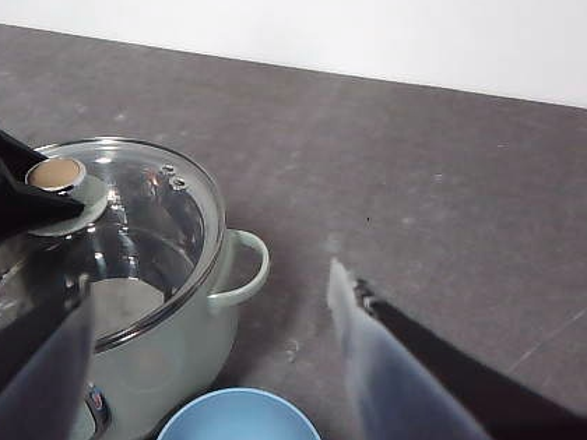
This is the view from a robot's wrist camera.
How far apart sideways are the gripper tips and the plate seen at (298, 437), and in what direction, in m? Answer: right 0.057 m
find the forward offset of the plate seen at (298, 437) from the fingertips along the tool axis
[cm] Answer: approx. 22.9 cm
